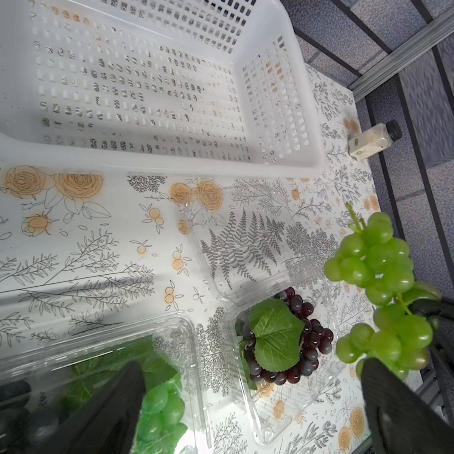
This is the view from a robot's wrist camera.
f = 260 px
### Approach-axis distance from fingertips to the white perforated basket seen at 153,86, please.
0.304 m

### Left or right of the gripper: the white perforated basket seen at 153,86?
left

### How far ahead along the tool axis is the green leaf seen at 277,328 from the TCP?
0.148 m

### Lateral offset, tool tip to the green leaf seen at 277,328?
right 0.032 m

### Would the jaws have to travel up or down in the wrist-cam image to be aimed directly at the white perforated basket seen at 153,86?
up

